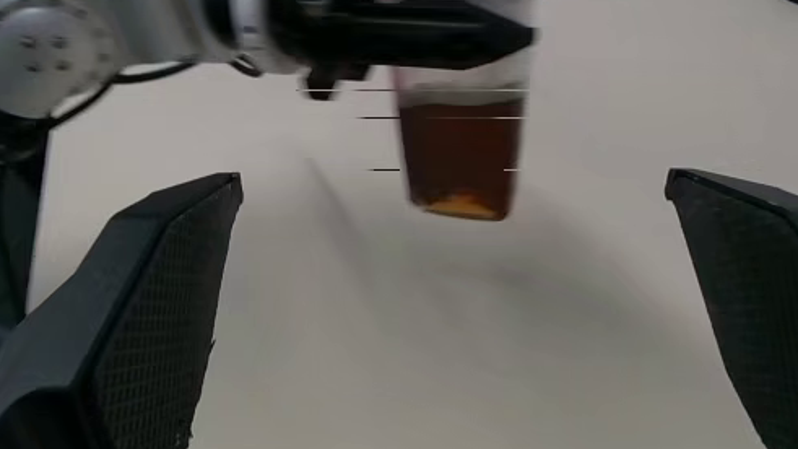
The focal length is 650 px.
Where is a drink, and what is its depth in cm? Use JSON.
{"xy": [462, 171], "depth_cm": 31.7}
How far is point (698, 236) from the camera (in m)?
0.09
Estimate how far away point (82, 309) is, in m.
0.06
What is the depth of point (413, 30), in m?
0.25
